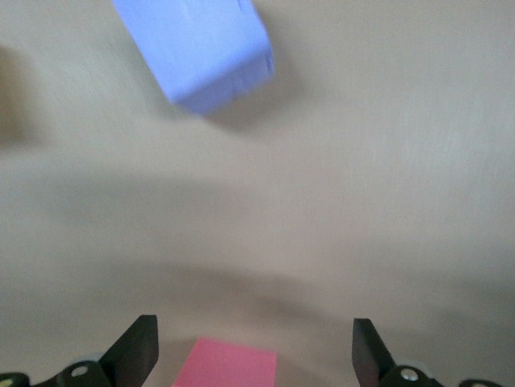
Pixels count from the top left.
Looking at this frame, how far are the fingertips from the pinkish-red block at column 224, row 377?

About 63 millimeters

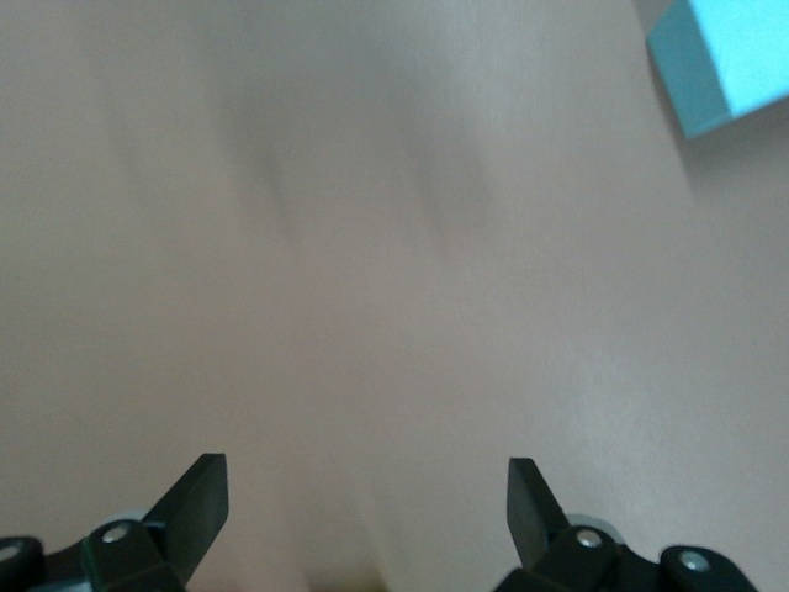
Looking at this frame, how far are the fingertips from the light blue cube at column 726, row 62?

About 231 millimeters

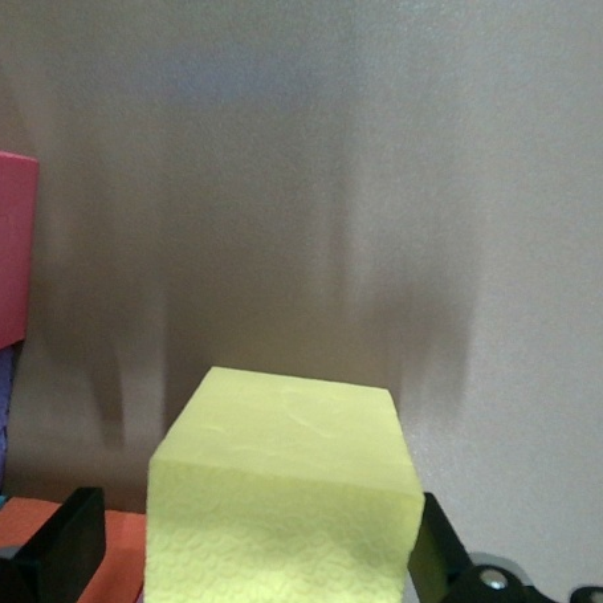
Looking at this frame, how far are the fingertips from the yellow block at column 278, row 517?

About 57 millimeters

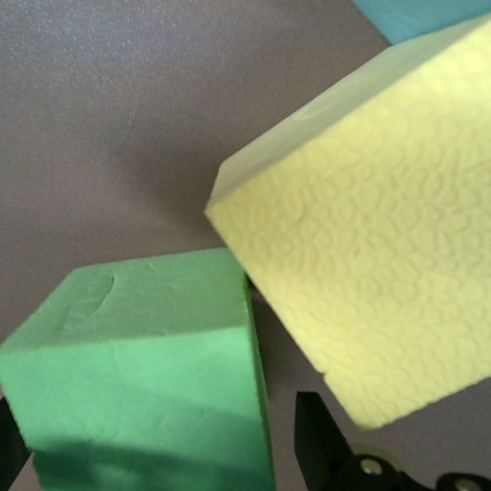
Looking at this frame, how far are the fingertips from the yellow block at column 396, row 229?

About 117 millimeters

